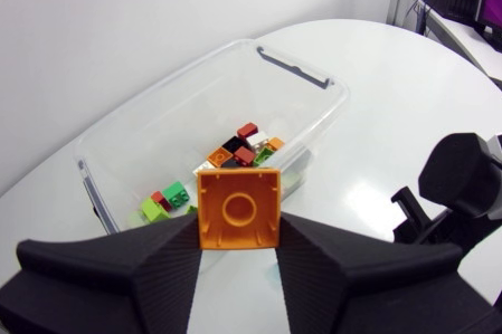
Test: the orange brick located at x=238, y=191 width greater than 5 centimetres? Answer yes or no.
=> No
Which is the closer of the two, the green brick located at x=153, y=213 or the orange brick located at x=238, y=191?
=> I'd say the orange brick.
